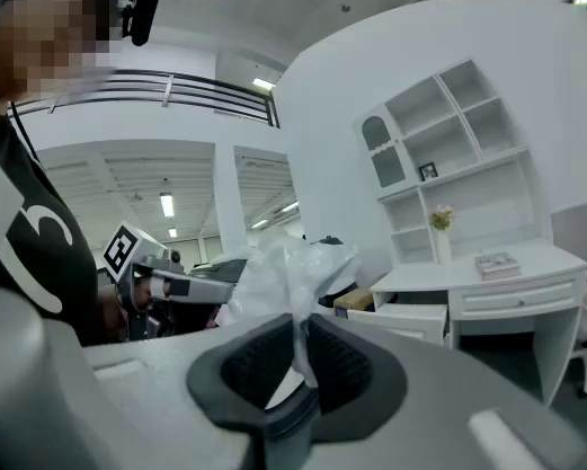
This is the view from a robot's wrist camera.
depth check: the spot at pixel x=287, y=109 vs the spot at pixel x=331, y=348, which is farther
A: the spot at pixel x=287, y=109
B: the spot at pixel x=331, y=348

A: the spot at pixel x=287, y=109

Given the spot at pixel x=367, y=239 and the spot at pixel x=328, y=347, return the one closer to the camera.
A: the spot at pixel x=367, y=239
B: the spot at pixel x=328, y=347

B: the spot at pixel x=328, y=347

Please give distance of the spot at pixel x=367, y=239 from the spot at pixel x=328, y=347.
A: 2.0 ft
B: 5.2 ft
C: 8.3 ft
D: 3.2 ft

B: 5.2 ft

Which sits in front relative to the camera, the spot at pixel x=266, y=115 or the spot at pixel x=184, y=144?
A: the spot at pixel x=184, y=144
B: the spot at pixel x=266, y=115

A: the spot at pixel x=184, y=144

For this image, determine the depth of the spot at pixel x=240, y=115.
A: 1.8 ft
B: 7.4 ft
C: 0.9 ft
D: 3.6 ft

B: 7.4 ft

